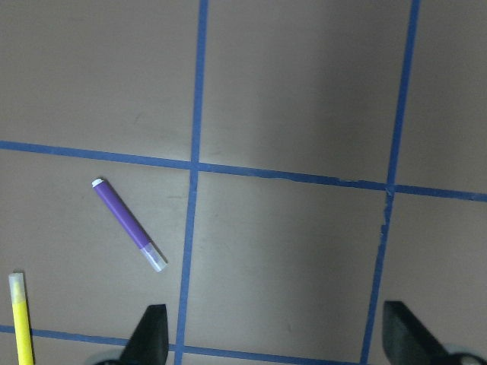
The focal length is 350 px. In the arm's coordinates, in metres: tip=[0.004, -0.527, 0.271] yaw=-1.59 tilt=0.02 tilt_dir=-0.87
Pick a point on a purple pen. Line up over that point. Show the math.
Purple pen: at (105, 192)
Going straight down, the gripper lands at: (253, 208)
Gap right in the image ≈ -0.178 m
Gap up in the image ≈ 0.026 m
Image right, in the arm's axes = (cos(yaw), sin(yaw)) = (cos(-1.59), sin(-1.59)) = (-0.019, -1.000)
Image up, in the arm's axes = (-sin(yaw), cos(yaw)) = (1.000, -0.019)
Move = gap right · image right + gap up · image up = -0.178 · (-0.019, -1.000) + 0.026 · (1.000, -0.019) = (0.029, 0.178) m
Goal = tip + move = (0.004, -0.527) + (0.029, 0.178) = (0.033, -0.349) m
Distance to move = √(0.029² + 0.178²) = 0.180 m
Already lined up (within 0.02 m)? 0.180 ≥ 0.02, so no
